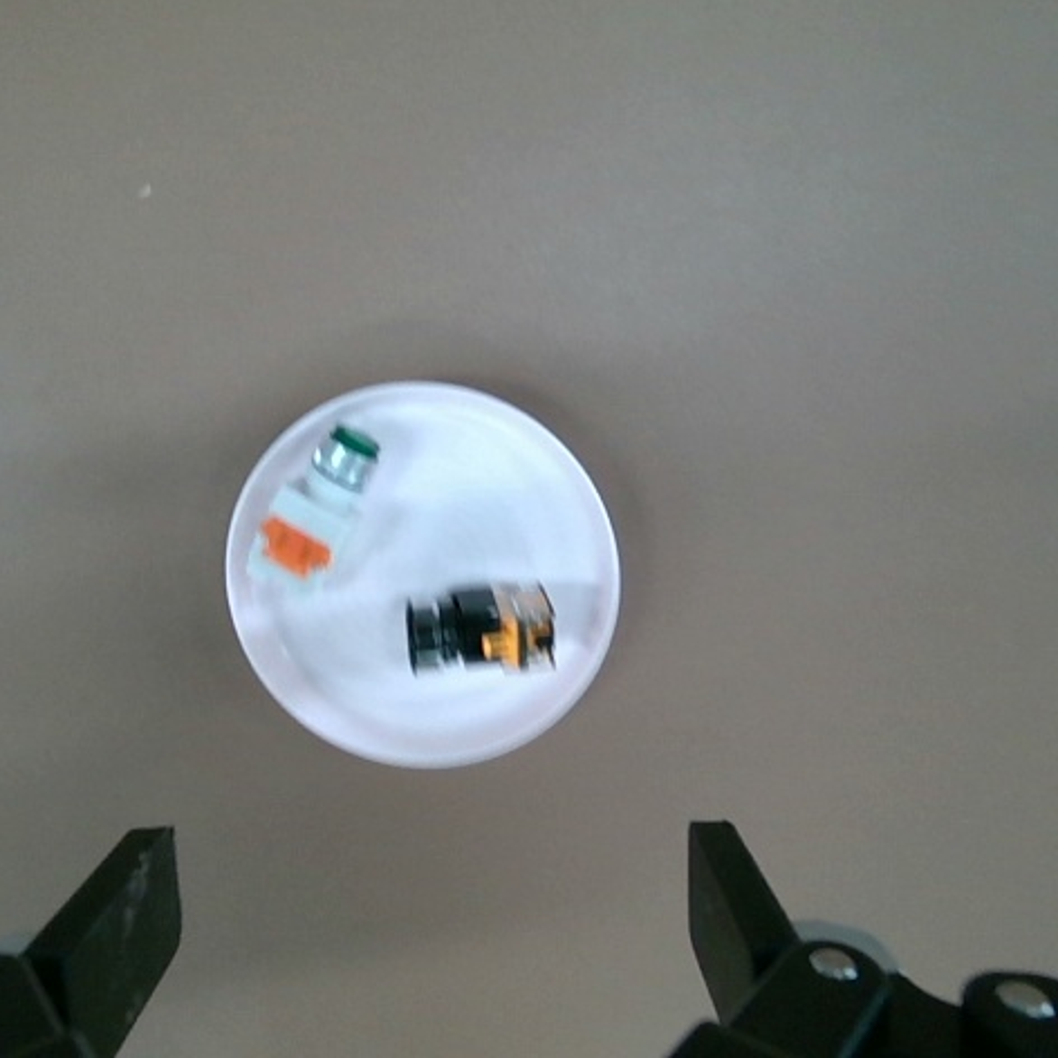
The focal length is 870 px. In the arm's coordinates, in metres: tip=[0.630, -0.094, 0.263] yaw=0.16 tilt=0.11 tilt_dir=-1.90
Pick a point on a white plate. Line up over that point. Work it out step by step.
White plate: pixel (476, 498)
Where the gripper would land: (487, 535)
Offset right in the picture ≈ -0.005 m
Offset up in the picture ≈ 0.018 m
Picture right, in the arm's axes = (cos(yaw), sin(yaw)) = (cos(0.16), sin(0.16)) = (0.987, 0.159)
Picture up, in the arm's axes = (-sin(yaw), cos(yaw)) = (-0.159, 0.987)
Move = offset right × picture right + offset up × picture up = -0.005 × (0.987, 0.159) + 0.018 × (-0.159, 0.987) = (-0.008, 0.017) m
New position = tip + move = (0.630, -0.094) + (-0.008, 0.017) = (0.622, -0.077) m
Distance to move = √((-0.008)² + 0.017²) = 0.019 m
Lined up before moving (within 0.02 m)? 0.019 < 0.02, so yes
